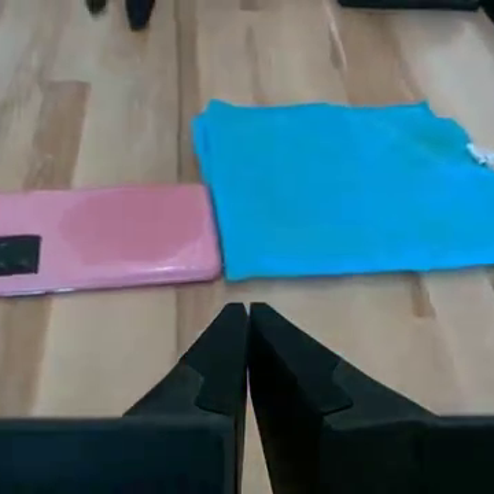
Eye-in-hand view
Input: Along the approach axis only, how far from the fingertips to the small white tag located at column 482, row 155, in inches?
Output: 9 in
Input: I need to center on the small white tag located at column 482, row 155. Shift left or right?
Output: right
